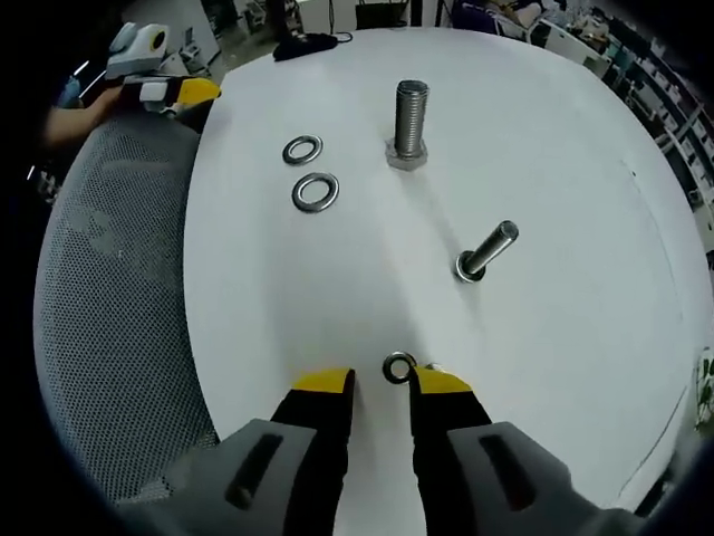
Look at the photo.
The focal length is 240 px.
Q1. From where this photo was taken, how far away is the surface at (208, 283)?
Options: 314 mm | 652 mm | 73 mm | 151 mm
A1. 151 mm

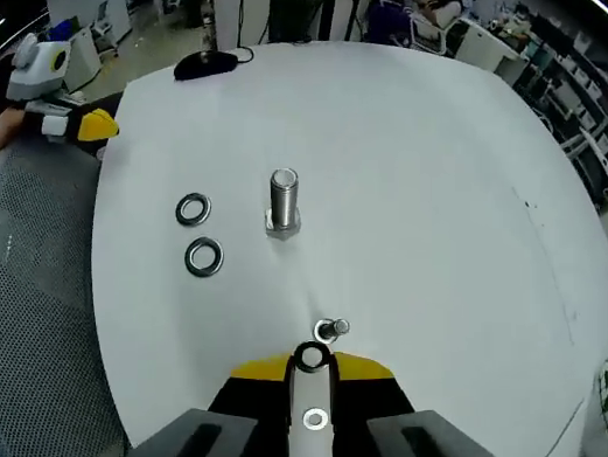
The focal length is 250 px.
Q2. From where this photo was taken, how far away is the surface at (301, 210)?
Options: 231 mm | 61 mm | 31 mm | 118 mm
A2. 231 mm

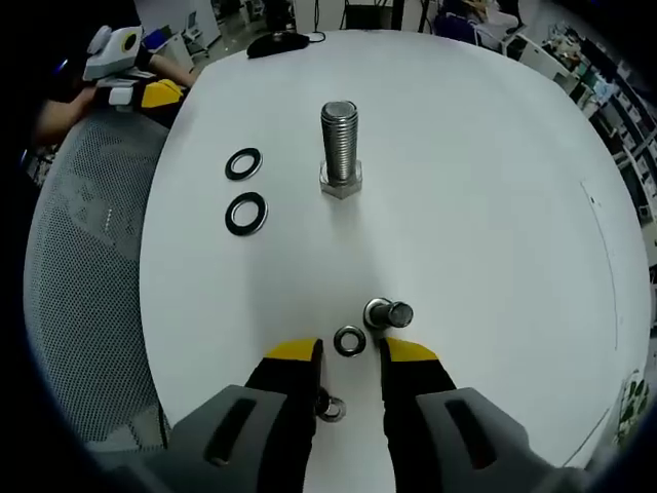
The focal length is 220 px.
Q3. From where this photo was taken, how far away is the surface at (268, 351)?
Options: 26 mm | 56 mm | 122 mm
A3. 122 mm

